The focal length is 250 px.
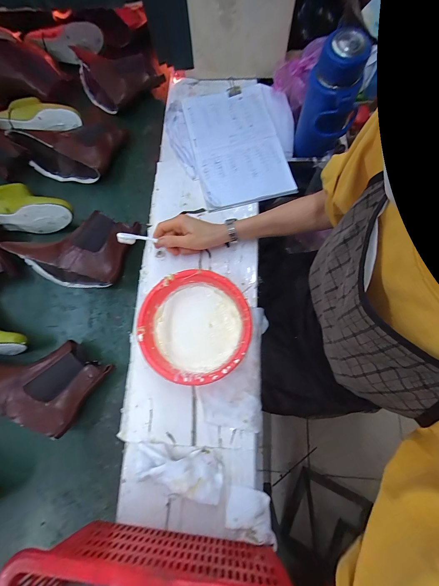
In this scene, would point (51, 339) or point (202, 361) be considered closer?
point (202, 361)

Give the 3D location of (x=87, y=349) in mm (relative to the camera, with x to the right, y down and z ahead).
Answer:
(-281, 121, 536)

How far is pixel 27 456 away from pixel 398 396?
655mm

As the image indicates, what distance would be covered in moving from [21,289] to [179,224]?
403mm

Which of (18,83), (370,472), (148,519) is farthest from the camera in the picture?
(370,472)

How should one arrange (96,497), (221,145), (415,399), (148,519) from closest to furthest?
(415,399), (148,519), (96,497), (221,145)

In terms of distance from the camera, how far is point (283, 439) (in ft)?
3.796

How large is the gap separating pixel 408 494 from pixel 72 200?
0.781 meters

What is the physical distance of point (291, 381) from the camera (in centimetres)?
52.9

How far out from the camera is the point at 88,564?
0.303m

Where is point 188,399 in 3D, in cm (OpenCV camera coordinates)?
(-5.6, 19.5, 46.4)

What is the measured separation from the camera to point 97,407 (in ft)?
1.637

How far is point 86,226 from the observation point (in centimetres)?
52.0

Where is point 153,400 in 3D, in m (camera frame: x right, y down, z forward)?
(-0.122, 0.200, 0.469)

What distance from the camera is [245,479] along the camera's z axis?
428 millimetres

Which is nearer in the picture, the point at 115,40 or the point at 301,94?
the point at 301,94

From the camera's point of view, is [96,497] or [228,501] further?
[96,497]

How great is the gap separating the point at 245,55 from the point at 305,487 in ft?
4.878

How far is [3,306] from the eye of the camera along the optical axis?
1.863 ft

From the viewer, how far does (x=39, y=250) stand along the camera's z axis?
49.1 cm

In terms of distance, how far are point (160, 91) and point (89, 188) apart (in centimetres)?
34.1

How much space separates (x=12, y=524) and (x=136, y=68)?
1031 millimetres

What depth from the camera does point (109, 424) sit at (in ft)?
1.613
